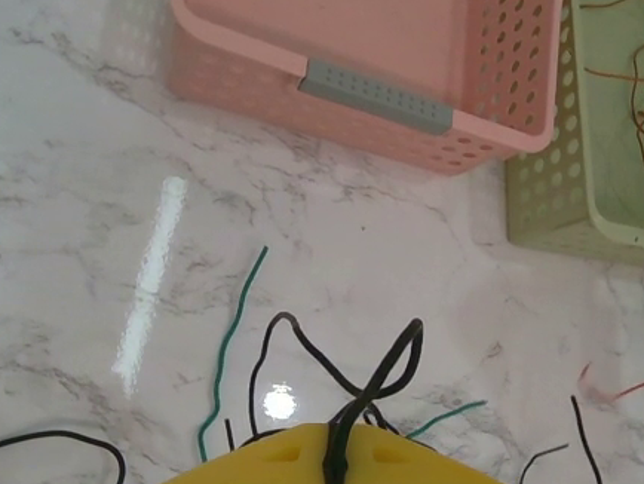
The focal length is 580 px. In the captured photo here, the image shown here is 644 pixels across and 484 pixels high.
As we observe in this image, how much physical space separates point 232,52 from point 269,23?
115mm

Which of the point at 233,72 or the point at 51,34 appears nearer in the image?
the point at 233,72

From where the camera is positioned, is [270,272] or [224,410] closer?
[224,410]

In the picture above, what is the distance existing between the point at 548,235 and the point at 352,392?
15.6 centimetres

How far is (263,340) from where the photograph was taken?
12.53 inches

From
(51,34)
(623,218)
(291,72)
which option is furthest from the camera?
(623,218)

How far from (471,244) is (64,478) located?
10.75 inches

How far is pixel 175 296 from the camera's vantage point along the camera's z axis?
0.308m

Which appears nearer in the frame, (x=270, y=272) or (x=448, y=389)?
(x=270, y=272)

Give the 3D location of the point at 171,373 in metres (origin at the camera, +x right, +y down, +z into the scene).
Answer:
(-0.078, 0.068, 0.297)

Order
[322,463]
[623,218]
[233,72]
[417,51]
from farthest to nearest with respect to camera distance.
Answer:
1. [623,218]
2. [417,51]
3. [233,72]
4. [322,463]

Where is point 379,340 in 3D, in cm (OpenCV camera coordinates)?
(3.4, 5.9, 34.3)

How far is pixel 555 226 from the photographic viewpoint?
34.6cm

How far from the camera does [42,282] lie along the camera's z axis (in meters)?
0.286

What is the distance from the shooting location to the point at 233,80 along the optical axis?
299 millimetres

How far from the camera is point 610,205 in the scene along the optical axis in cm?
43.5

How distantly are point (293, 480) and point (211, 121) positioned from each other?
29.1cm

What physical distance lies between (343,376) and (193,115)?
173 mm

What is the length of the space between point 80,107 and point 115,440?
17.4 cm

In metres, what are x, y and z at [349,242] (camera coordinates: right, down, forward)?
(0.017, 0.001, 0.352)

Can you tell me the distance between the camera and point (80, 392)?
0.280 m

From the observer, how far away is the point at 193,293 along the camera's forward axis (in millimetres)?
311

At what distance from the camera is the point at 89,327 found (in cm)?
28.9
